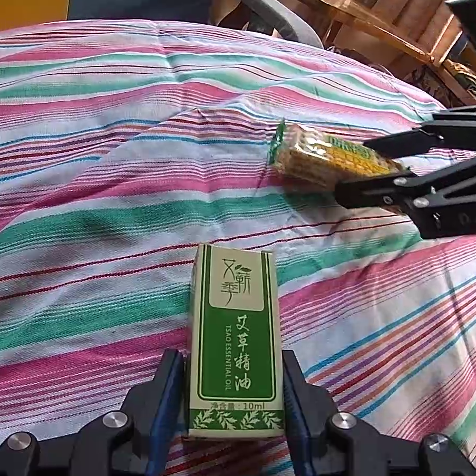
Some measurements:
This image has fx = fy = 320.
If the camera pans right, will the striped cloth at column 112, row 146 drift toward the middle of the frame?
No.
Would the striped cloth at column 112, row 146 be left of centre in a horizontally flipped copy of this image?
No.
